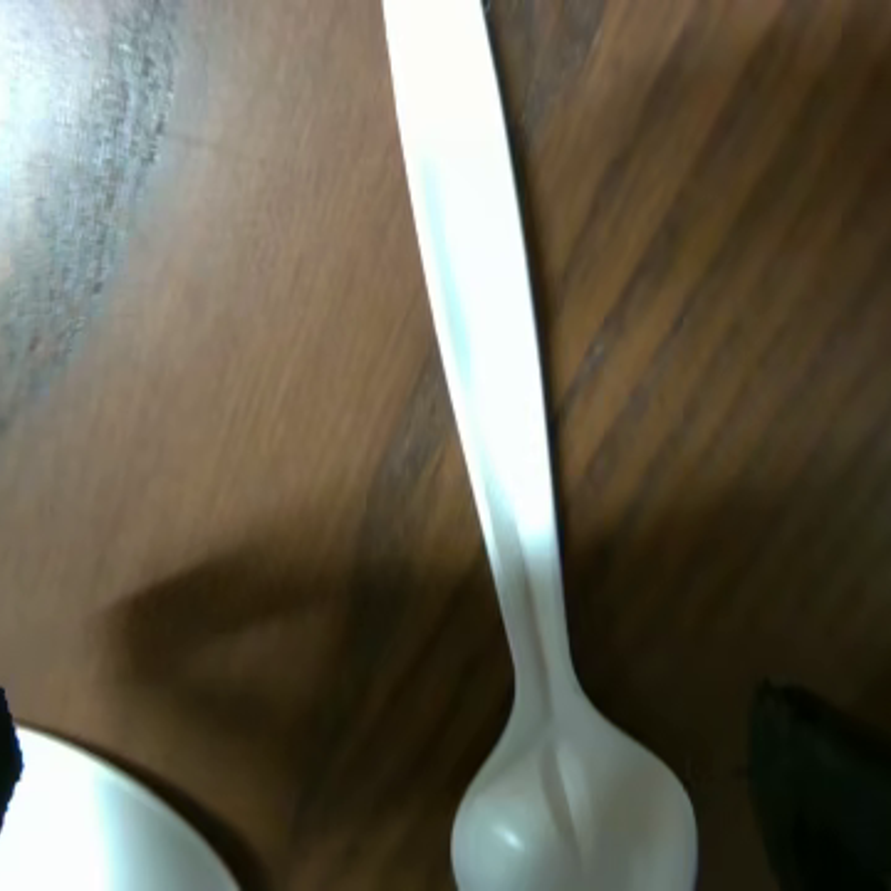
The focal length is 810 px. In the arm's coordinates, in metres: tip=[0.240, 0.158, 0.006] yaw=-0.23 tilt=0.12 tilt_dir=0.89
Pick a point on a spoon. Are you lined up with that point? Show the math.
Spoon: at (572, 820)
Spot straight below the gripper: (359, 636)
Error right in the picture ≈ 0.033 m
Error up in the picture ≈ -0.032 m
Picture right, in the arm's axes = (cos(yaw), sin(yaw)) = (cos(-0.23), sin(-0.23)) = (0.974, -0.228)
Picture up, in the arm's axes = (-sin(yaw), cos(yaw)) = (0.228, 0.974)
Move = error right × picture right + error up × picture up = 0.033 × (0.974, -0.228) + (-0.032) × (0.228, 0.974) = (0.025, -0.039) m
Goal = tip + move = (0.240, 0.158) + (0.025, -0.039) = (0.265, 0.119) m
Length of the move = √(0.025² + (-0.039)²) = 0.046 m
Lined up (within 0.02 m)? 0.046 ≥ 0.02, so no
